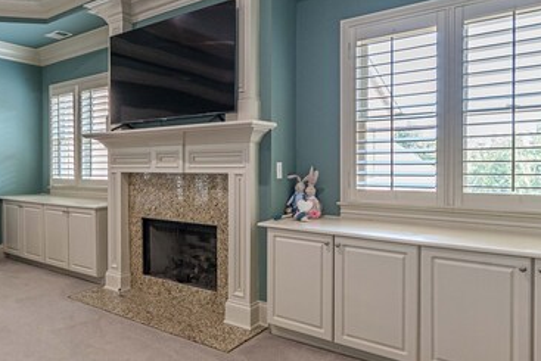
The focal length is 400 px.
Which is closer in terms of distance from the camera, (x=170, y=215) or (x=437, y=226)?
(x=437, y=226)

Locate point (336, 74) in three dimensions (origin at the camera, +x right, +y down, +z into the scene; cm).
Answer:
(52, -87, 334)

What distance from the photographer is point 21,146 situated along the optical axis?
536 cm

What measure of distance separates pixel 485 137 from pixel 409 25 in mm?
969

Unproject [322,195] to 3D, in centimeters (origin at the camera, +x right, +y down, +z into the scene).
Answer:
(41, 12, 343)

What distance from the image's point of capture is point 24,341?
2.79 metres

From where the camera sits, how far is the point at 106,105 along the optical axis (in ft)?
15.6

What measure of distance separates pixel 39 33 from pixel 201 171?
3241 mm

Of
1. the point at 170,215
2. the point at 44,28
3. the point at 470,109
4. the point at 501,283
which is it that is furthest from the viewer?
the point at 44,28

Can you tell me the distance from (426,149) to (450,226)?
1.82ft

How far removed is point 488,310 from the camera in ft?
7.77

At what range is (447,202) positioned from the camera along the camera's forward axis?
2950 millimetres

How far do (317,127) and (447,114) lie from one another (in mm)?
968

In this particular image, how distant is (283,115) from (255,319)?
1659 mm

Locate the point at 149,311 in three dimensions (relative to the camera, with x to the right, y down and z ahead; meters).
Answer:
(-1.07, 1.14, 3.43)

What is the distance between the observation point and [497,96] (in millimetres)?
2750

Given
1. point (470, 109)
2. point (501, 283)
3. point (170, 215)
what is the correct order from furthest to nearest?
1. point (170, 215)
2. point (470, 109)
3. point (501, 283)

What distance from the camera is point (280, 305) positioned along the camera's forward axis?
3050mm

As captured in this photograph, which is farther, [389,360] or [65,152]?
[65,152]

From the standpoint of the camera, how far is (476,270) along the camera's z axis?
238 cm

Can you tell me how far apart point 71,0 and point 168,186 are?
234cm

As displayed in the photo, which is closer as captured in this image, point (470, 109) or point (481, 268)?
point (481, 268)

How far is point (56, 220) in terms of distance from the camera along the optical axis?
14.8 ft
